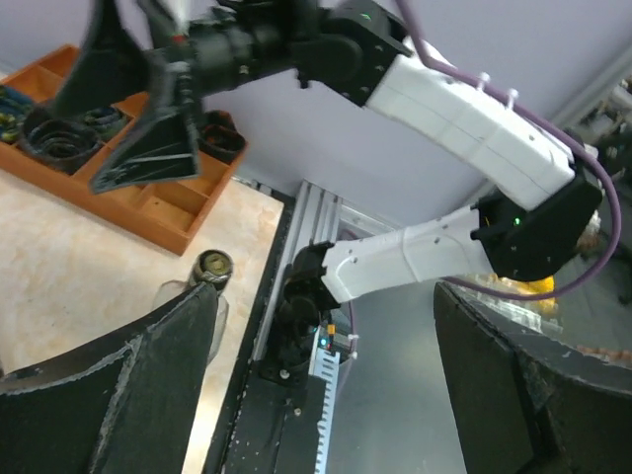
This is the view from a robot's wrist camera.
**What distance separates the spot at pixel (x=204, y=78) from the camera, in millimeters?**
329 millimetres

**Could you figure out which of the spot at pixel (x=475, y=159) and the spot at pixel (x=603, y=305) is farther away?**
the spot at pixel (x=603, y=305)

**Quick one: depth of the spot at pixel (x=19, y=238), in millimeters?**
549 millimetres

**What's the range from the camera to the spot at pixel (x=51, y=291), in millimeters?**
527 millimetres

